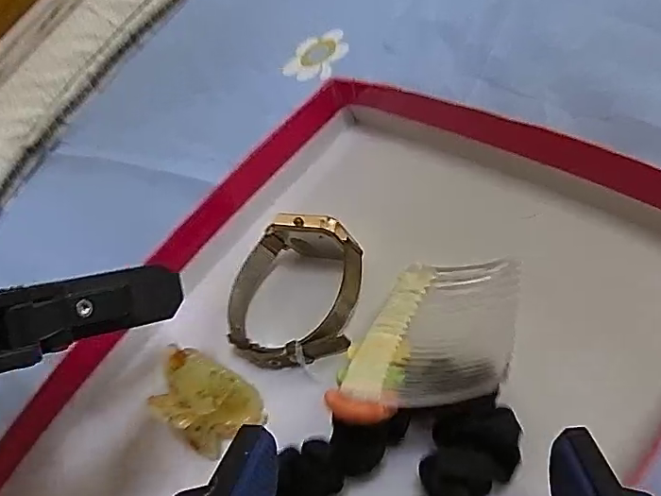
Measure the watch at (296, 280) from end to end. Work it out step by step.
Real span: about 6.0 cm
Opposite edges: (279, 367), (310, 215)
Span in the image = sqrt((310 - 279)^2 + (367 - 215)^2) = 155 px
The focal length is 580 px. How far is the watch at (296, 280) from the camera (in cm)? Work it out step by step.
Distance from the camera = focal length * real span / span in the image = 580 * 6.0 / 155 = 22.5 cm
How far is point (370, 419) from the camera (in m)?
0.156
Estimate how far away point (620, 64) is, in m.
0.237
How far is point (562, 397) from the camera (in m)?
0.173
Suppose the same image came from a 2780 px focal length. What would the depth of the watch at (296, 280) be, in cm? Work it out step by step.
Distance from the camera = focal length * real span / span in the image = 2780 * 6.0 / 155 = 107.6 cm
